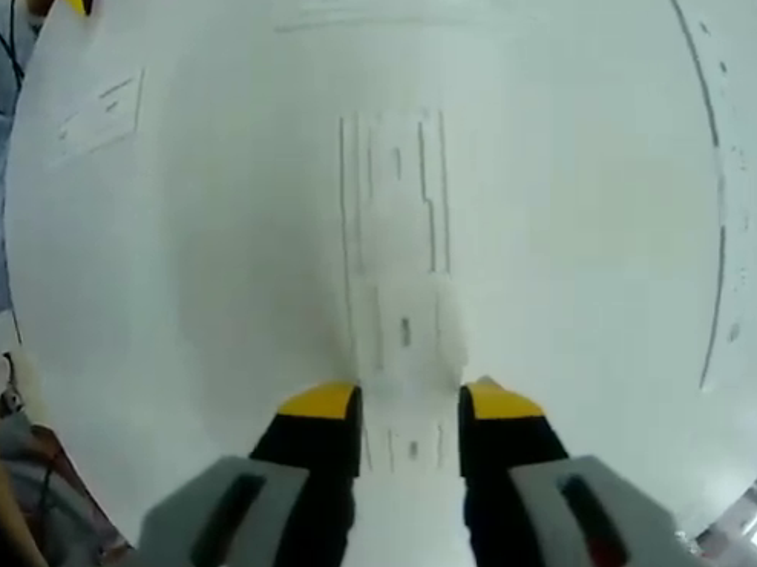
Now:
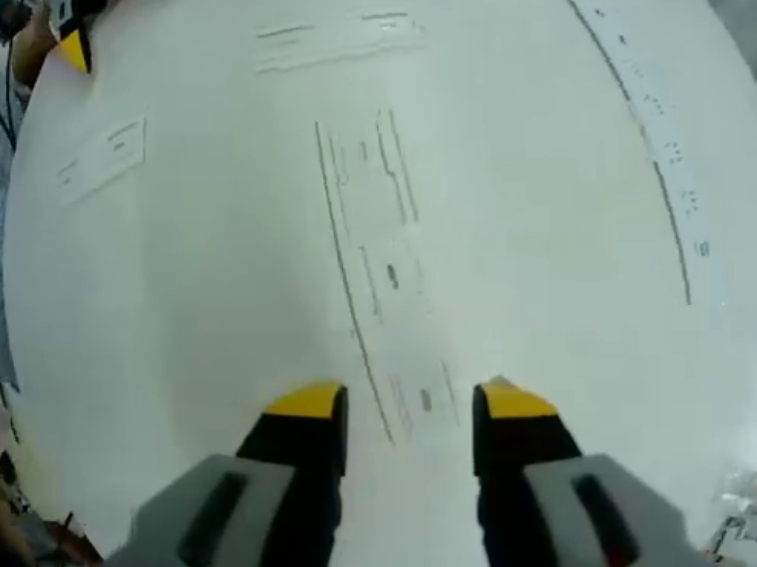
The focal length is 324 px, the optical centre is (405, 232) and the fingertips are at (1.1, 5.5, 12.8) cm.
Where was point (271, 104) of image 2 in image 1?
[294, 75]
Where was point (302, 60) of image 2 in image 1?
[342, 18]
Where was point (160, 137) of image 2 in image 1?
[162, 97]
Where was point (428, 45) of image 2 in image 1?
[505, 23]
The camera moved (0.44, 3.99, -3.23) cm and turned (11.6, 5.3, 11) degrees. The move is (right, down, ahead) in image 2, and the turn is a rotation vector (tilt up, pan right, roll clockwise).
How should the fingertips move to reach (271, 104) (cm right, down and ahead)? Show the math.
Same point in image 1: (294, 75)
Lens distortion: significant, but it mostly cancels in the depth
Corrected for the turn = (294, 75) rotated by (-11.6, -5.3, -11) degrees = (247, 170)
Parallax in y = 170 − 104 = 66 px
Pixels from centre = 170 − 232 = -62 px
Depth = (focal length × move down − pixels from centre × move ahead) / parallax = (324 × 3.99 − (-62) × (-3.23)) / 66 = (1292.76 − 200.26) / 66 = 1092.5 / 66 = 16.6 cm
Right of the camera ≈ -7.7 cm
Down from the camera ≈ -7.4 cm
From the fingertips = (right, down, depth) − fingertips = (-7.7, -7.4, 16.6) − (1.1, 5.5, 12.8) = (-8.8, -12.9, 3.8) cm
Would the fingertips close on that exact spot? no
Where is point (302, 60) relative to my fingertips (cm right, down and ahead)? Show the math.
Same point in image 1: (342, 18)
Lens distortion: significant, but it mostly cancels in the depth
Corrected for the turn = (342, 18) rotated by (-11.6, -5.3, -11) degrees = (287, 115)
Parallax in y = 115 − 60 = 55 px
Pixels from centre = 115 − 232 = -117 px
Depth = (focal length × move down − pixels from centre × move ahead) / parallax = (324 × 3.99 − (-117) × (-3.23)) / 55 = (1292.76 − 377.91) / 55 = 914.85 / 55 = 16.6 cm
Right of the camera ≈ -6.2 cm
Down from the camera ≈ -10.2 cm
From the fingertips = (right, down, depth) − fingertips = (-6.2, -10.2, 16.6) − (1.1, 5.5, 12.8) = (-7.3, -15.7, 3.8) cm
Would the fingertips close on that exact spot? no
